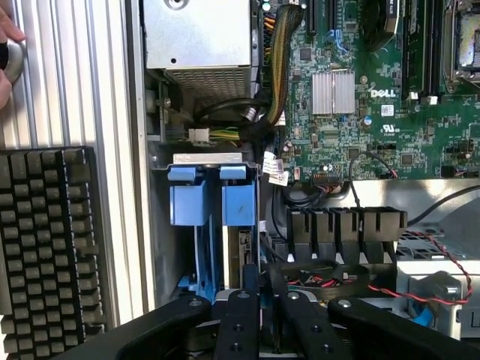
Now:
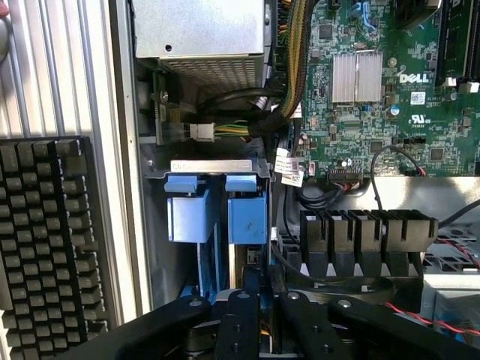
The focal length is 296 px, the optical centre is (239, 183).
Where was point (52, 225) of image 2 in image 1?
[55, 229]
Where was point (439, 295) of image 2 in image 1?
[412, 279]
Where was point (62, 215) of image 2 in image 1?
[66, 219]
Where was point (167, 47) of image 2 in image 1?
[172, 60]
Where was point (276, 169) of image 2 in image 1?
[264, 170]
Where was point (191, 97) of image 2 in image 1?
[189, 107]
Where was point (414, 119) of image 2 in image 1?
[385, 129]
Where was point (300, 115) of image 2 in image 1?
[284, 123]
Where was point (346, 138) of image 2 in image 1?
[326, 145]
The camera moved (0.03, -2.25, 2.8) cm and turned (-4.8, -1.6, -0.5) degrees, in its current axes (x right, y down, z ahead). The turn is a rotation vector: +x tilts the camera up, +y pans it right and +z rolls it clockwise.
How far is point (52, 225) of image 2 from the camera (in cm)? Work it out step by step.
Match in image 1: (55, 229)
Lens distortion: small
Without the rotation = (55, 229) rotated by (4.8, 1.6, 0.5) degrees = (68, 202)
Shift in y = 202 - 225 = -23 px
Pixels from centre = 202 - 183 = 19 px
Depth = (focal length · move down - pixels from centre · move ahead) / shift = (296 · (-2.25) - 19 · 2.8) / (-23) = (-666 - 53.2) / (-23) = -719.2 / (-23) = 31.3 cm
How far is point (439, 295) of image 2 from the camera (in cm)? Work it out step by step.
Match in image 1: (412, 279)
Lens distortion: small
Without the rotation = (412, 279) rotated by (4.8, 1.6, 0.5) degrees = (418, 255)
Shift in y = 255 - 295 = -40 px
Pixels from centre = 255 - 183 = 72 px
Depth = (focal length · move down - pixels from centre · move ahead) / shift = (296 · (-2.25) - 72 · 2.8) / (-40) = (-666 - 201.6) / (-40) = -867.6 / (-40) = 21.7 cm
